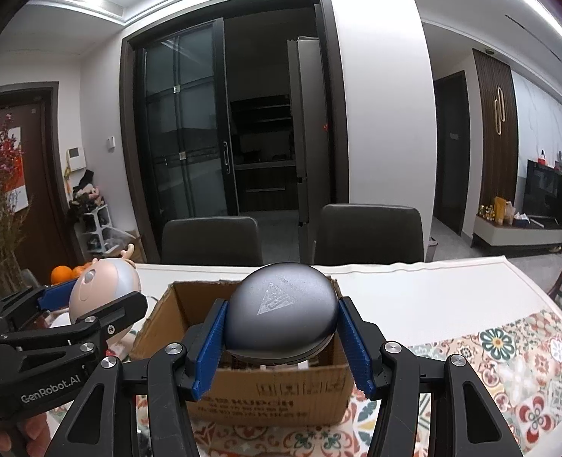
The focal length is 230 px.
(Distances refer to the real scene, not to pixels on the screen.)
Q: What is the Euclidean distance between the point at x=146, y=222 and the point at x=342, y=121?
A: 1.57 metres
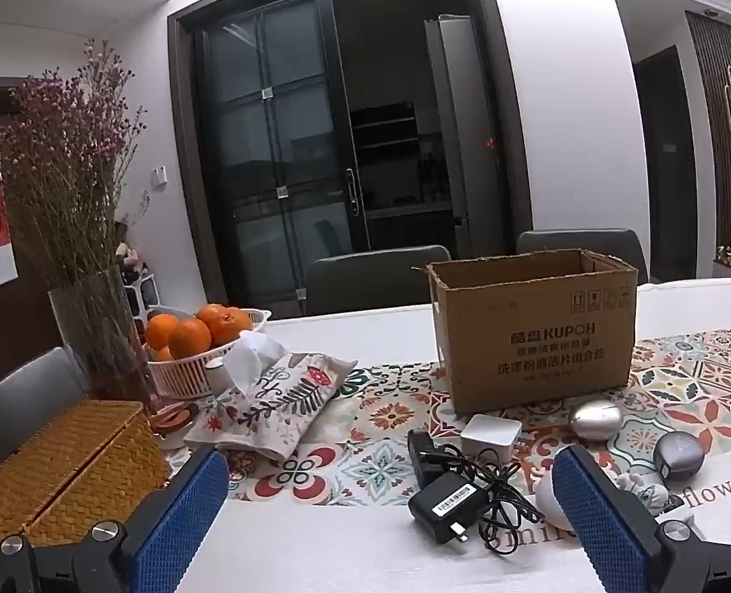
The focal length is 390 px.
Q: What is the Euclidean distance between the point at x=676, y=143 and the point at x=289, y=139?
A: 2.95 metres
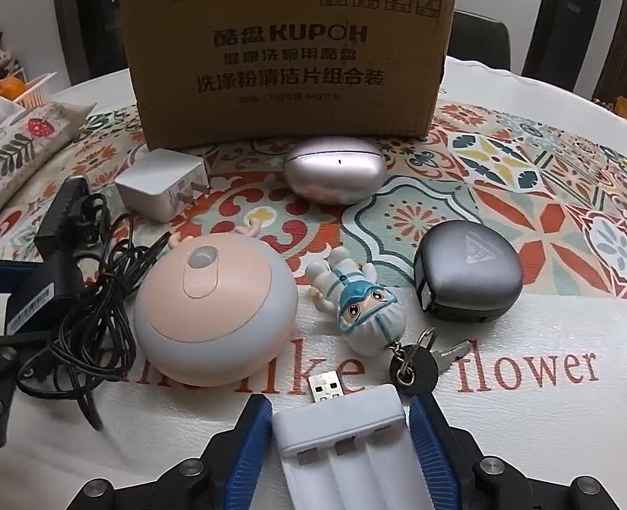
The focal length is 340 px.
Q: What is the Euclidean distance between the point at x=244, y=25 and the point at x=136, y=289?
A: 0.17 metres
